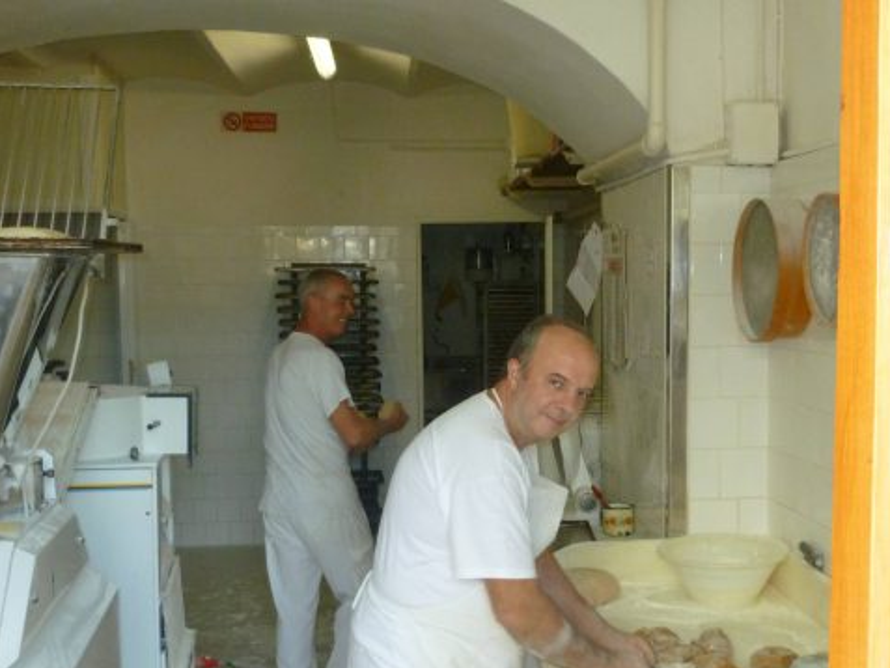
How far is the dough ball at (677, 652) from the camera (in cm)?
250.0
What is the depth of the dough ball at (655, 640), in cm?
260.2
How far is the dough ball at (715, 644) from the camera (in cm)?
256.2
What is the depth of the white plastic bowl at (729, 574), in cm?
292.6
